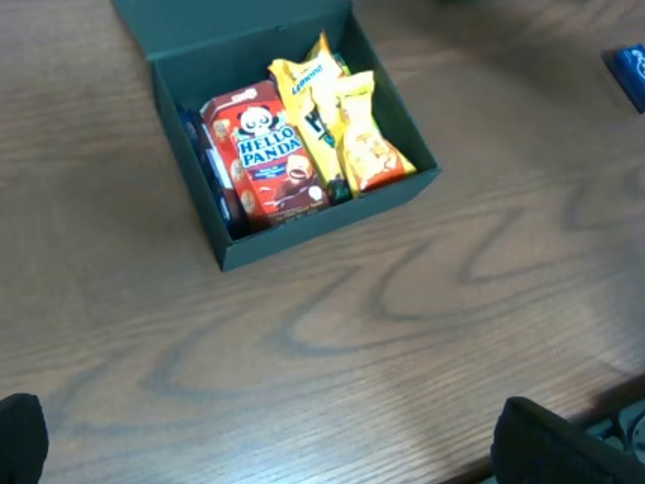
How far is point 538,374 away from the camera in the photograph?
1.583 ft

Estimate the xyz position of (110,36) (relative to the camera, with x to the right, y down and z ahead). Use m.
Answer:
(-0.222, -0.214, 0.489)

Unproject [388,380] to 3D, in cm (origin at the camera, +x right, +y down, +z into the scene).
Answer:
(5.7, 12.5, 44.7)

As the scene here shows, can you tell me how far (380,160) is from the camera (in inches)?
17.60

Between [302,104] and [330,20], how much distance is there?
86mm

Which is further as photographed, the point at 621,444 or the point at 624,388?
the point at 624,388

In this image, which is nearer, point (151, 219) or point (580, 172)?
point (151, 219)

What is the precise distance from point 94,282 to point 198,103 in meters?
0.205

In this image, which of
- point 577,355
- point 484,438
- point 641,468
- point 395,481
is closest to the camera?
point 641,468

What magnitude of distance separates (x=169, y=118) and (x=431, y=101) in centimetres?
28.7

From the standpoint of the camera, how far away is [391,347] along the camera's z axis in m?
0.457

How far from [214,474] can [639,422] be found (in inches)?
14.75

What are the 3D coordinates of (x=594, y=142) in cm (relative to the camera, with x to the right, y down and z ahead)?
(30.1, -11.1, 58.3)

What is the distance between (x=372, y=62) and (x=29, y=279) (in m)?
0.369

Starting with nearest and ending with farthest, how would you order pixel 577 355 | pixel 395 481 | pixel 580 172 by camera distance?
pixel 395 481 < pixel 577 355 < pixel 580 172

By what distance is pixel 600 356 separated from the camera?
0.503 metres

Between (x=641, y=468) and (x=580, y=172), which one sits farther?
(x=580, y=172)

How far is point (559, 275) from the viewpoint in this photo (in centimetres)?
52.1

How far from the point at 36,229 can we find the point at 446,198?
398 mm

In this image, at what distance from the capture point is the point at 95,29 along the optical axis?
0.488 m

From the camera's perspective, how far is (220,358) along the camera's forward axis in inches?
16.49

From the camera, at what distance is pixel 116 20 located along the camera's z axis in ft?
1.629

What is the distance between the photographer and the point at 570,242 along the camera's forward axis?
21.10 inches
